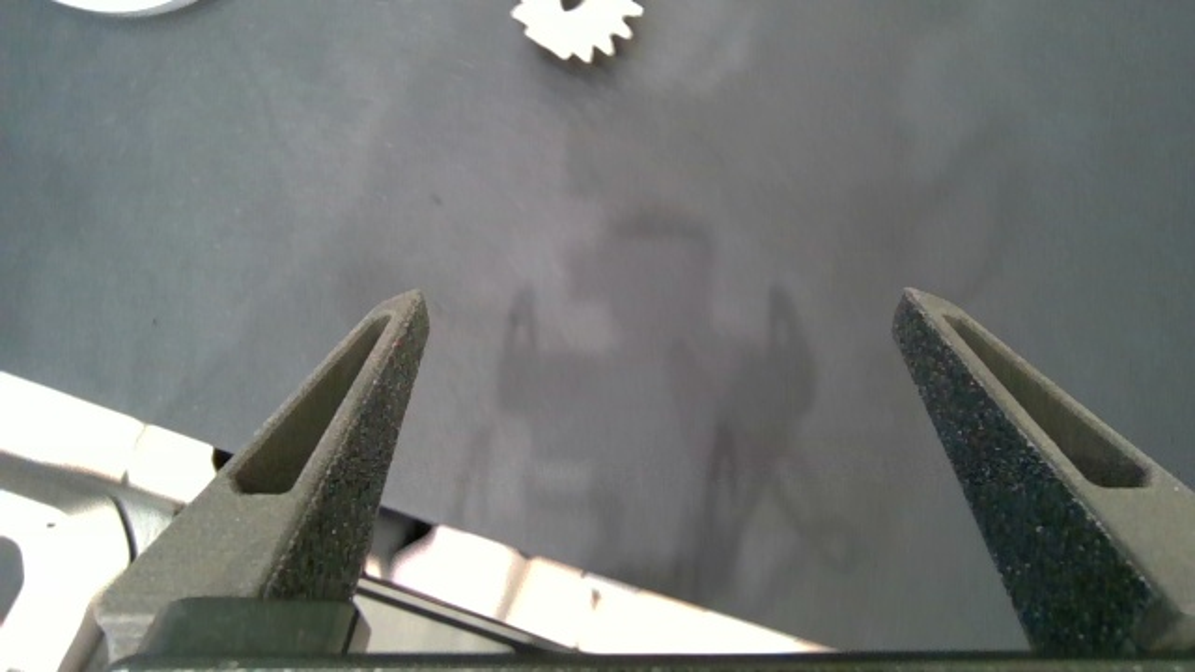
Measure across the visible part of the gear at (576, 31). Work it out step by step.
Physical size ≈ 3.9 cm
Edge pixels: (525, 31), (630, 31)
Size in pixels = 630 − 525 = 105 px
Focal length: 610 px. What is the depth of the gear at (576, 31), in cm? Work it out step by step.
Depth = focal length × physical size ÷ size in pixels = 610 × 3.9 ÷ 105 = 22.7 cm
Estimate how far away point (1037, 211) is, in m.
0.238
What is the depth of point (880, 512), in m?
0.266
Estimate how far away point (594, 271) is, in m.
0.252
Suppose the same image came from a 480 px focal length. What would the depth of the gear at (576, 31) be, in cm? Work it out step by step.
Depth = focal length × physical size ÷ size in pixels = 480 × 3.9 ÷ 105 = 17.8 cm
